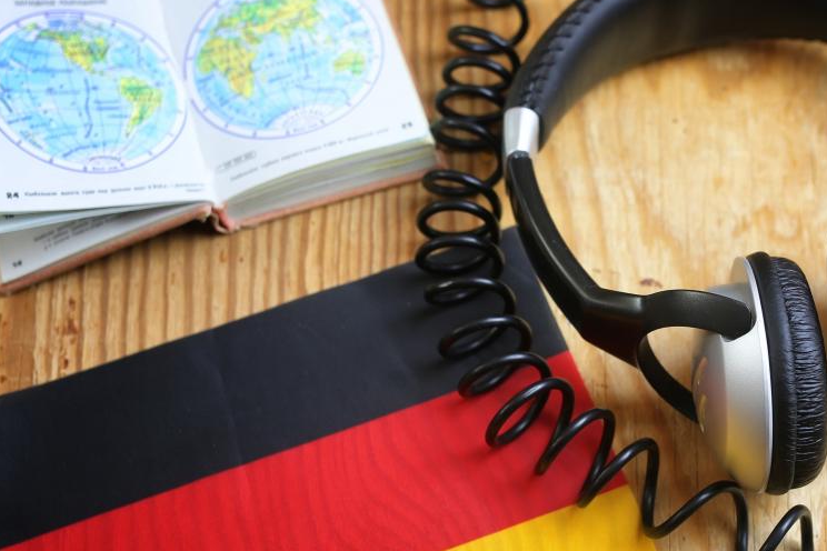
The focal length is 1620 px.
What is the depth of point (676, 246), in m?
0.628
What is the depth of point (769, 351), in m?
0.521
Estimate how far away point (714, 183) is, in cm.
64.1
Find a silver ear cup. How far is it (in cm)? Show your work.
Pixel: (737, 388)
Edge pixels: (735, 263), (739, 483)
Apparent span = √((739 - 735)² + (483 - 263)²) = 220 px
True span ≈ 7.2 cm
Distance = focal length × true span / apparent span = 1620 × 7.2 / 220 = 53.0 cm
